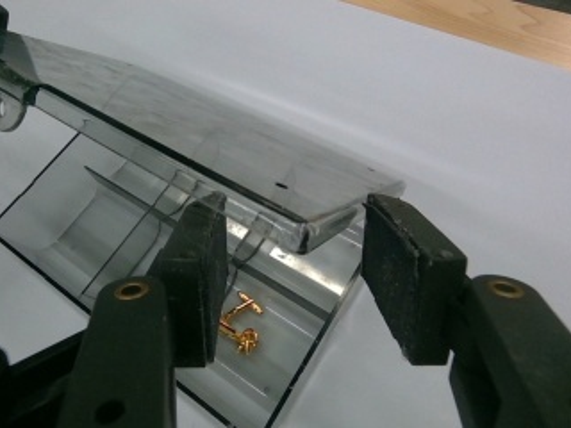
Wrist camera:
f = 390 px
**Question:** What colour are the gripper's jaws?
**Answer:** Black

**Question:** Range to the small gold trinket @ (248, 341)?
**Answer:** Estimated at 20.1 cm.

**Question:** How much extra distance from the camera does the spot at pixel (113, 57) have compared with the spot at pixel (445, 184)?
**Answer:** Estimated 9.0 cm.

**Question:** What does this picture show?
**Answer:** A robot gripper's two dark jaws are positioned around the edge of the open lid of a see-through compartment box with small shiny items inside, on a white surface.

**Question:** How far away from the viewer does the spot at pixel (188, 312) sit?
**Answer:** That's 7.0 cm.

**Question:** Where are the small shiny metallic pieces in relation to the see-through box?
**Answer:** They are inside one of the box's compartments.

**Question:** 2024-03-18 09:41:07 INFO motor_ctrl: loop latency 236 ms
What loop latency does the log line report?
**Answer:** 236 ms

